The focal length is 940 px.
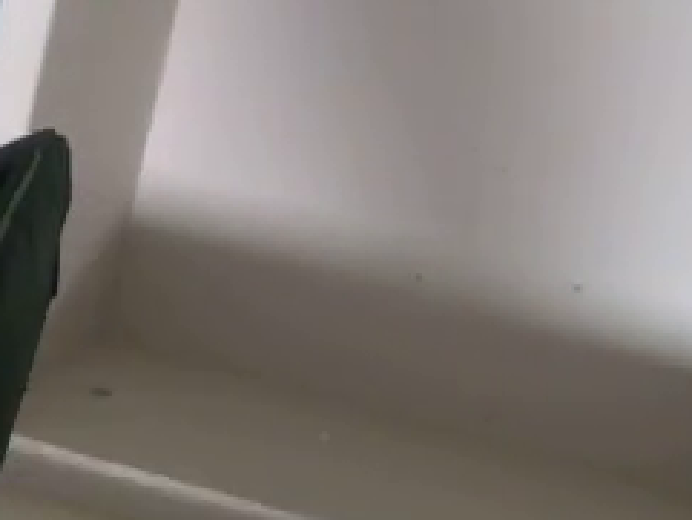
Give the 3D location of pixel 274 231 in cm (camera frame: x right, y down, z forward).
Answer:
(-3.3, -1.4, 44.1)

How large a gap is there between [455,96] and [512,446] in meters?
0.167

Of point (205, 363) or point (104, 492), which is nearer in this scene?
point (104, 492)

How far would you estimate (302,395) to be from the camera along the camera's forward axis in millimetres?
452

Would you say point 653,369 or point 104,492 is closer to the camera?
point 104,492

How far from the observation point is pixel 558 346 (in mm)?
441

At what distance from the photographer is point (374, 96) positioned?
0.427 m

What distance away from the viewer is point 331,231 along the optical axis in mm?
439

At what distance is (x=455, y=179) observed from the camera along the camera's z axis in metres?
0.432

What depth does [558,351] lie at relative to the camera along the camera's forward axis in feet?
1.449

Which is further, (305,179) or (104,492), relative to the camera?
(305,179)

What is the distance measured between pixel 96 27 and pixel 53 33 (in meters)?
0.036

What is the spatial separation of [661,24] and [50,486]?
31.4cm

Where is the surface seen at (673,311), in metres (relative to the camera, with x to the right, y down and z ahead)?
(0.152, 0.023, 0.435)

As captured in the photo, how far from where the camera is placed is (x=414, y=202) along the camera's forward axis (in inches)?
17.11

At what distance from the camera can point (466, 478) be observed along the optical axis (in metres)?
0.402

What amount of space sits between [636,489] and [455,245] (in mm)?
141

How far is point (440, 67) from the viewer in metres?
0.423

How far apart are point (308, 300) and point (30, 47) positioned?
187 mm

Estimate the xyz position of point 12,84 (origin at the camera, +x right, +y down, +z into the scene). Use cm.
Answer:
(-10.9, -5.8, 30.6)

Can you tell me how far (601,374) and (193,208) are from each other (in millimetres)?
206
